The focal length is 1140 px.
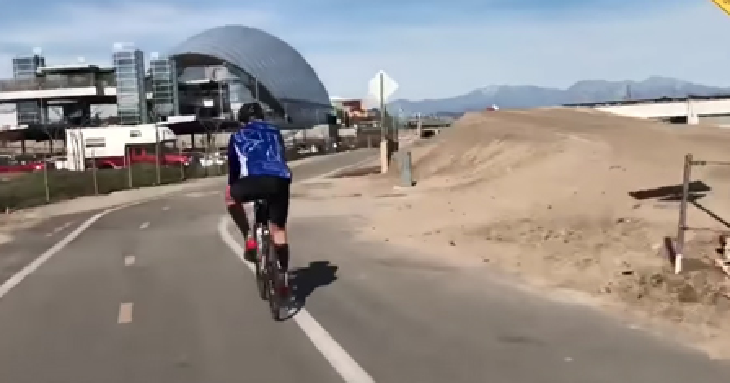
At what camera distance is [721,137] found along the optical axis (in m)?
31.2

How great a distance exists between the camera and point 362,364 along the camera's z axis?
8.65 metres

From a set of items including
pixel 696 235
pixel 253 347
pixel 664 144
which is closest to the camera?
pixel 253 347

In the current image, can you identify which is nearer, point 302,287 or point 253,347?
point 253,347

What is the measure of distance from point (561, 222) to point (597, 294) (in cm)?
675

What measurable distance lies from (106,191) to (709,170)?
28.2m

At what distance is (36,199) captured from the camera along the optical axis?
128 ft

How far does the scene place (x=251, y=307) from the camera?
11782mm

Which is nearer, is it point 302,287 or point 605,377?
point 605,377

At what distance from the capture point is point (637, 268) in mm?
12895

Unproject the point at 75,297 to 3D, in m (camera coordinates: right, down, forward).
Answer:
(-3.39, 1.24, 13.24)

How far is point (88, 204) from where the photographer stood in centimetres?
3555

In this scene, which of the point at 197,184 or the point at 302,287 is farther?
the point at 197,184

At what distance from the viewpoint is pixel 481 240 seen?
17623 millimetres

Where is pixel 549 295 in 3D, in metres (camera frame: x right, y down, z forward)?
(1.94, 1.10, 12.04)

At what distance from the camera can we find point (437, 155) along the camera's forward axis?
131 ft

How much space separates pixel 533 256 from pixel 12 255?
30.1ft

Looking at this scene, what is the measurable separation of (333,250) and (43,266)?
4.40 meters

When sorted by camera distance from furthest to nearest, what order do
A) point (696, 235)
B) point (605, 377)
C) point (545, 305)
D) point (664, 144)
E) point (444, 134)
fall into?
point (444, 134), point (664, 144), point (696, 235), point (545, 305), point (605, 377)

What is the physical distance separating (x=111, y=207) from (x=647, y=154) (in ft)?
50.6

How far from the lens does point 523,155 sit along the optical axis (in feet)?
101

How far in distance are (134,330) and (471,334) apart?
10.6 ft

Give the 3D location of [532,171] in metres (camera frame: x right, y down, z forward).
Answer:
(4.00, -0.47, 27.46)
